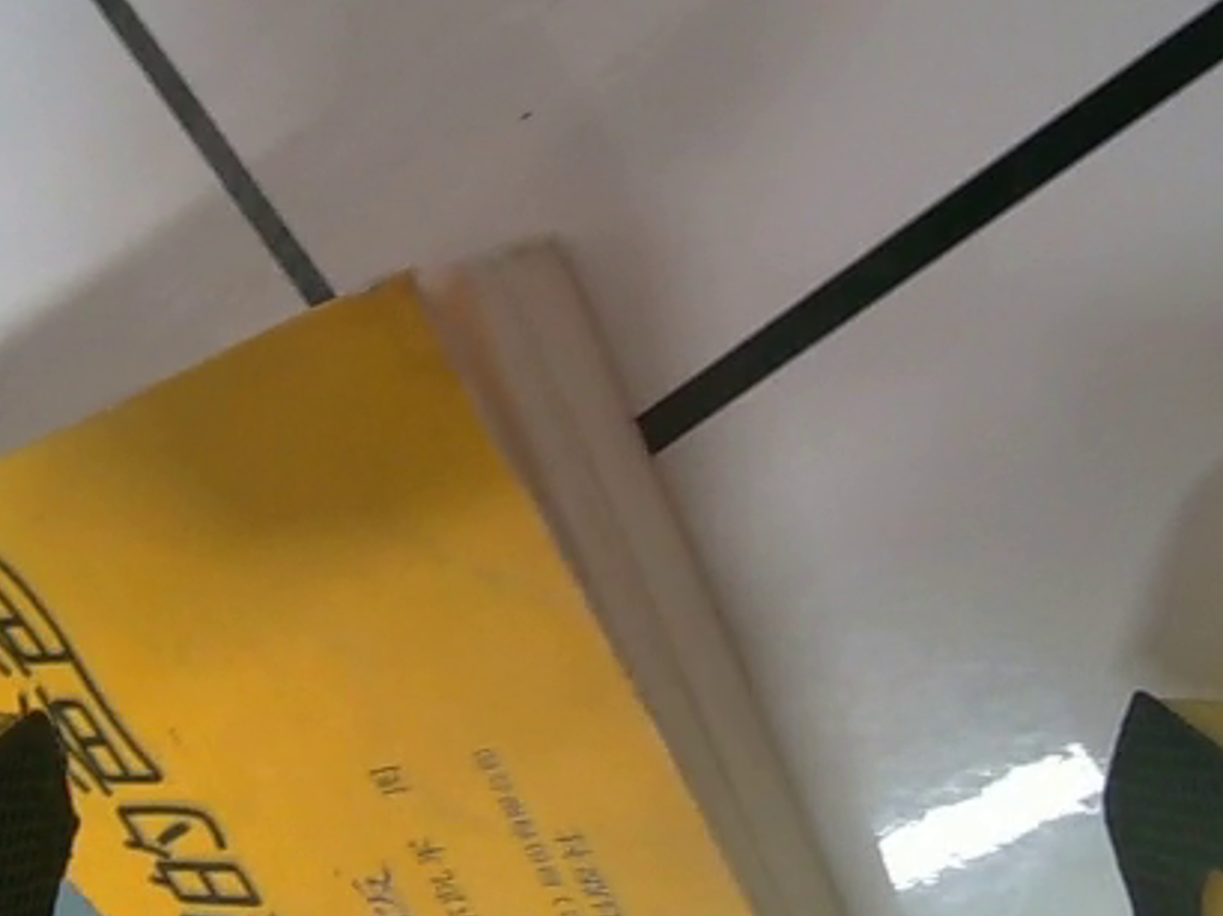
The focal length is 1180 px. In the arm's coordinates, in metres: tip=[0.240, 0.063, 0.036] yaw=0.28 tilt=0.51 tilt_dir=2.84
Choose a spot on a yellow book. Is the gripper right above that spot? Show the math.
Yellow book: at (359, 622)
Going straight down, the gripper lands at: (635, 709)
Offset right in the picture ≈ -0.026 m
Offset up in the picture ≈ 0.004 m
Picture right, in the arm's axes = (cos(yaw), sin(yaw)) = (cos(0.28), sin(0.28)) = (0.961, 0.276)
Picture up, in the arm's axes = (-sin(yaw), cos(yaw)) = (-0.276, 0.961)
Move = offset right × picture right + offset up × picture up = -0.026 × (0.961, 0.276) + 0.004 × (-0.276, 0.961) = (-0.026, -0.003) m
New position = tip + move = (0.240, 0.063) + (-0.026, -0.003) = (0.214, 0.060) m
Distance to move = √((-0.026)² + (-0.003)²) = 0.026 m
Lined up (within 0.02 m)? 0.026 ≥ 0.02, so no
